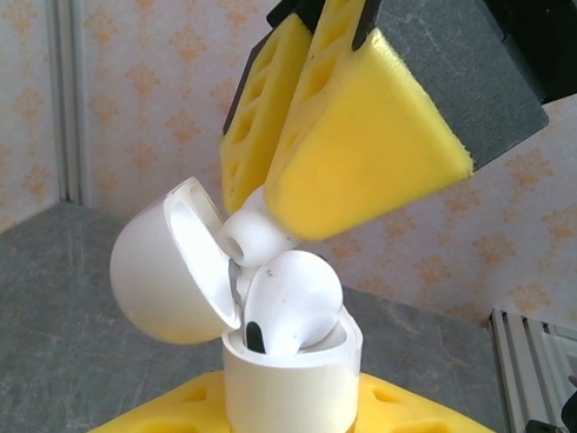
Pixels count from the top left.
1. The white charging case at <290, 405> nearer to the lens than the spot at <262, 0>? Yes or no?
Yes.
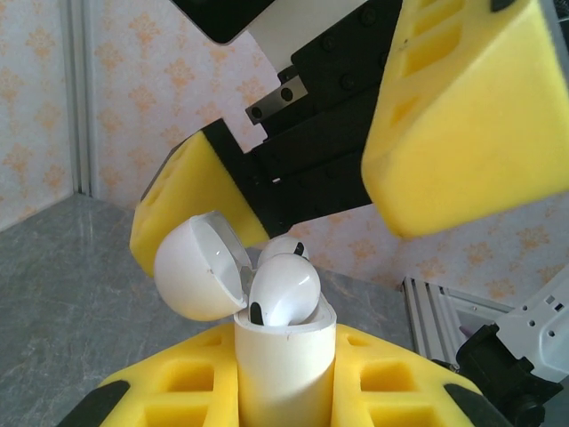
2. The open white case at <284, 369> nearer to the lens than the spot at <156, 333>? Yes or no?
Yes.
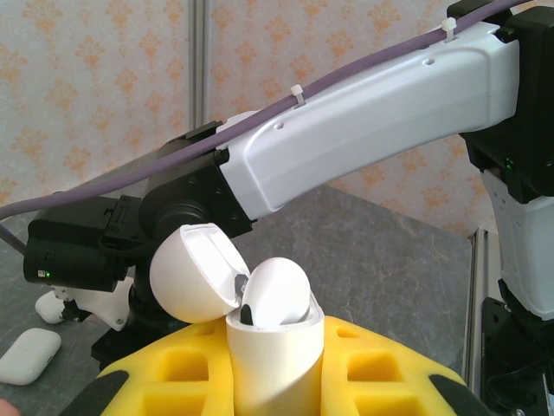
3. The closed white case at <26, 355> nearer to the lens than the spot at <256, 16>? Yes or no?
Yes.
